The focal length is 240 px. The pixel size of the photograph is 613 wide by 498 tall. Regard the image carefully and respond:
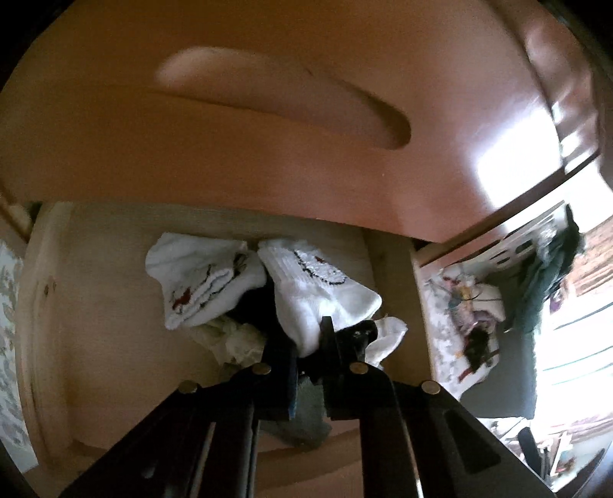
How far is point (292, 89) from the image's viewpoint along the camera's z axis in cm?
6.3

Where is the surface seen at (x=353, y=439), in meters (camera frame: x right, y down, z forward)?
(0.050, 0.182, 0.190)

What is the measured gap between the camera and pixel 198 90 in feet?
0.18

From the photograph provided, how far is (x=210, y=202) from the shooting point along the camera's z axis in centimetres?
11.3

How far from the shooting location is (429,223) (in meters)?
0.16

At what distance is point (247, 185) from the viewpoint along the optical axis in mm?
106

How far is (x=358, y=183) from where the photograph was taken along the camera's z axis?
11.4cm

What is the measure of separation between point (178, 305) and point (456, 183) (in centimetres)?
20.7

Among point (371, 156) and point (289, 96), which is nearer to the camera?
point (289, 96)

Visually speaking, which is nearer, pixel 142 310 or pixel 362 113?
pixel 362 113

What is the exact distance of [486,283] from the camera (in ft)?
2.50

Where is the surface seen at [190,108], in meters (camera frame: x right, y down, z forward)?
(-0.040, -0.054, 0.061)

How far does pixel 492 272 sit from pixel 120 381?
111.0 centimetres

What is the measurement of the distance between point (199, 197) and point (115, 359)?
15.5 centimetres

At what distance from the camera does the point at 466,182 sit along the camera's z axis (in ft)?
0.37

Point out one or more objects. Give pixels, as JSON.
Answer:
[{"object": "white sock", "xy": [326, 295]}]

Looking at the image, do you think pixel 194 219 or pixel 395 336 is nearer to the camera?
pixel 395 336

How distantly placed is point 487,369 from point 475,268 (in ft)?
1.34
